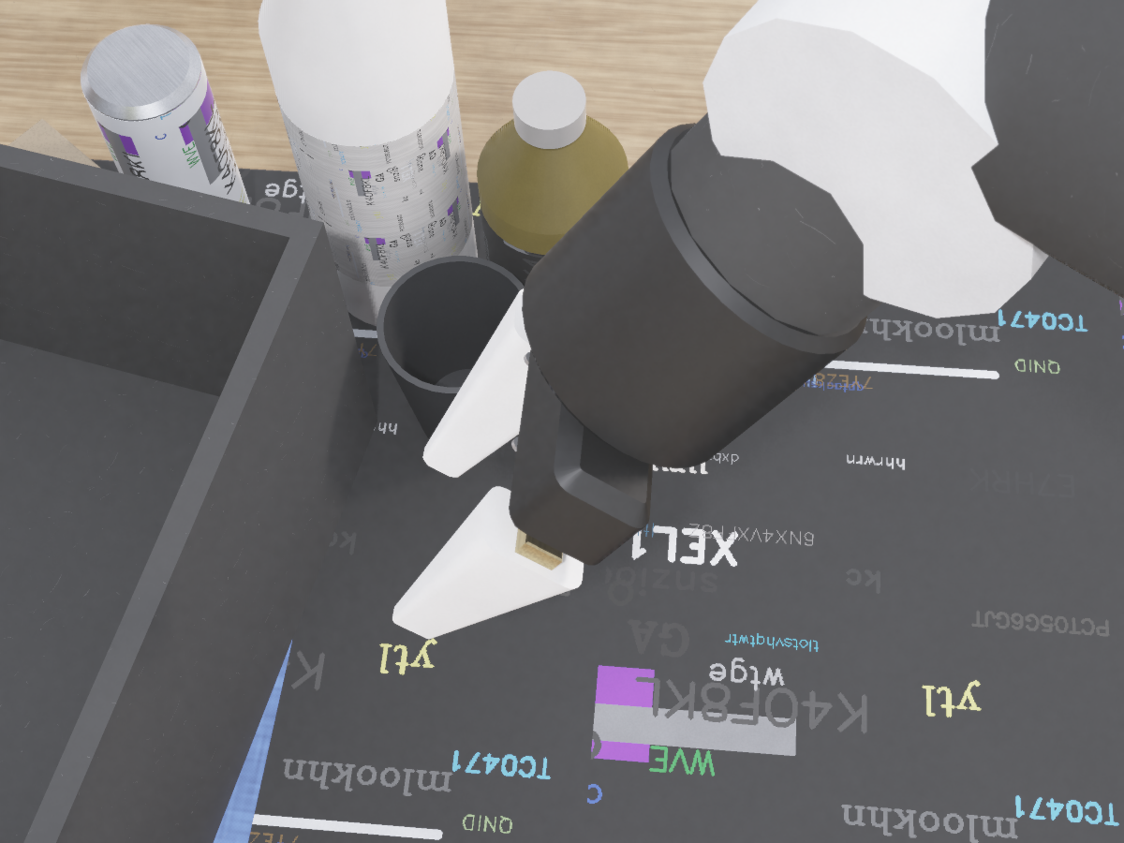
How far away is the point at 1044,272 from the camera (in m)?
0.819

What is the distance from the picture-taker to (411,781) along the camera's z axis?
0.710m

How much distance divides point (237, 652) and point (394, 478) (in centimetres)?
13.8

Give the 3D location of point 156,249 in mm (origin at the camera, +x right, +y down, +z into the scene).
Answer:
(-167, -71, 677)

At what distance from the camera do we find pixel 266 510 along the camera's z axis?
0.658 metres

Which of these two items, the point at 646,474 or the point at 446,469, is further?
the point at 446,469

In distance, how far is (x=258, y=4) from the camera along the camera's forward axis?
1.792 m

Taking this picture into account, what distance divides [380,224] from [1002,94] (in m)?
0.445

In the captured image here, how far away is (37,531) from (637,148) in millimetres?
1037

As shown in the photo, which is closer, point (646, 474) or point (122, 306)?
point (646, 474)

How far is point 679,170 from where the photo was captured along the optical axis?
0.401 metres

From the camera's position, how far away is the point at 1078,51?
0.302m

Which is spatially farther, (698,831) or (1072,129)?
(698,831)

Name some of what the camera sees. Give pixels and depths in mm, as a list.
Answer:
- can [160,110]: 713 mm

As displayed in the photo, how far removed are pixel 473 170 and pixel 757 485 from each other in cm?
97.7

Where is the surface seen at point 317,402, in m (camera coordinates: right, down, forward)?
(-0.102, -0.008, 0.689)

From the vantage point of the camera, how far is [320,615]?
2.447ft

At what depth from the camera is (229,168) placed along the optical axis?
78.0 centimetres
